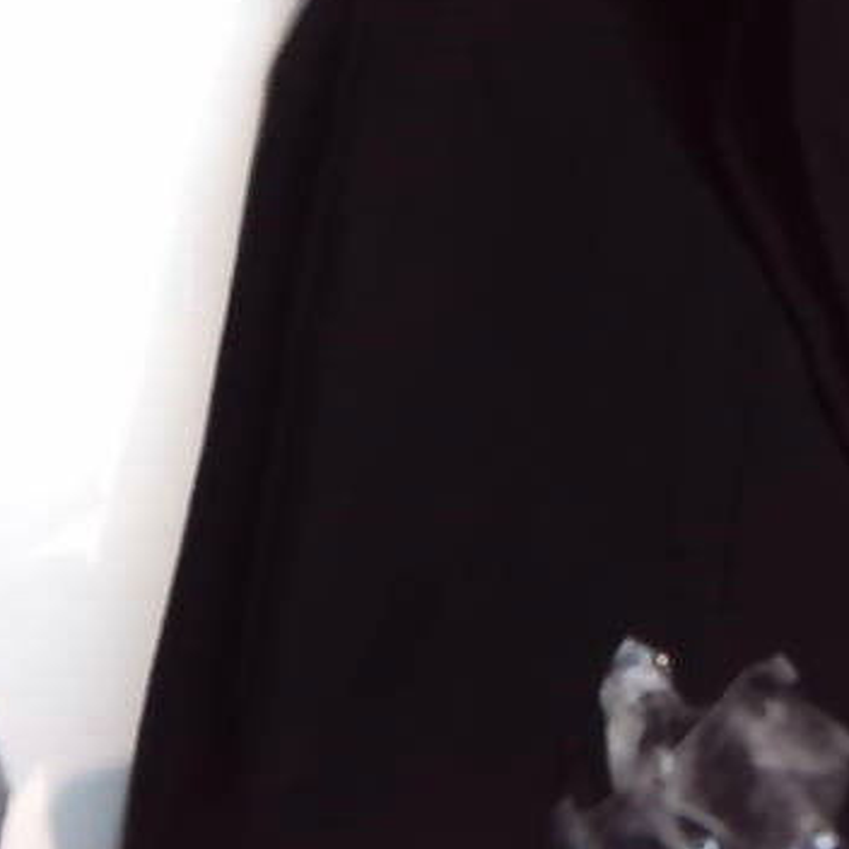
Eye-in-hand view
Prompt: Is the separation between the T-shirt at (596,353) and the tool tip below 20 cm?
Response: yes

